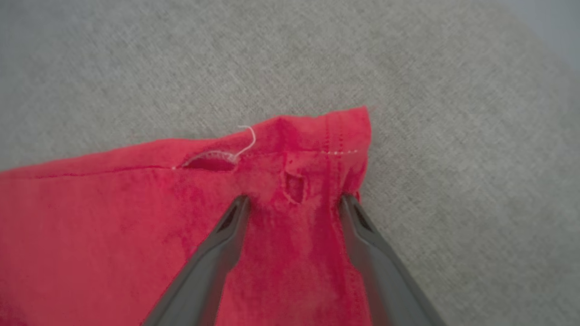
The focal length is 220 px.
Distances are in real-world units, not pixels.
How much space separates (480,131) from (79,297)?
21.5 cm

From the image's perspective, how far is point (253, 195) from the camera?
10.8 centimetres

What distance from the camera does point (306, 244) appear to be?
10.0 centimetres

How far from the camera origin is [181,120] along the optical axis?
0.115 meters

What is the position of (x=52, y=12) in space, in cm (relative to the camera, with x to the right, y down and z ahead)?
(-14.9, -9.4, 13.1)

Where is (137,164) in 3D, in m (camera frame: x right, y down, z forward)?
(-0.076, 0.001, 0.111)

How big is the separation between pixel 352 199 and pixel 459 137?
65 millimetres

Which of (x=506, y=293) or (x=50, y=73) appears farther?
(x=50, y=73)

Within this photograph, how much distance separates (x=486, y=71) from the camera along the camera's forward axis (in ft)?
0.374

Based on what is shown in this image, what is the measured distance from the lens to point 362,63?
0.116 metres

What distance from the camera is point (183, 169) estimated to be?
109mm

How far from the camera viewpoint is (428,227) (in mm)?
104

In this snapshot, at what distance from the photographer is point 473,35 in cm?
11.7

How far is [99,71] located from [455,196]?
19.7cm

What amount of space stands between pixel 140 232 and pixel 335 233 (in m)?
0.094

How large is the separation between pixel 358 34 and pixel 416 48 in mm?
31

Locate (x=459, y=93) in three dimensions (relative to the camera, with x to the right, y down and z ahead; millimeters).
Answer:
(86, -35, 113)

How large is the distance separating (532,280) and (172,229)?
172 mm

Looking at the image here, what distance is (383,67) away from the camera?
0.116m
